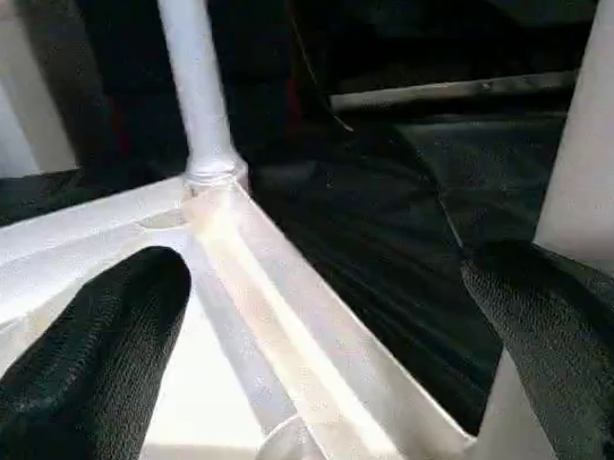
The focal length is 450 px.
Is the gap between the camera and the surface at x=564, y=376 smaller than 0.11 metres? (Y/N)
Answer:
Y
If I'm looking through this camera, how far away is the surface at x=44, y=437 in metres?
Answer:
~0.056 metres
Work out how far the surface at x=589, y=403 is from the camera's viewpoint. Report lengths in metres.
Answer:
~0.070 metres
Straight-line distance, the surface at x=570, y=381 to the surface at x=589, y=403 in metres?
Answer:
~0.005 metres
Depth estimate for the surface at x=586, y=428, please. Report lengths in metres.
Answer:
~0.071 metres
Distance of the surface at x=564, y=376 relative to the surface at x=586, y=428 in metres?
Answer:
~0.008 metres
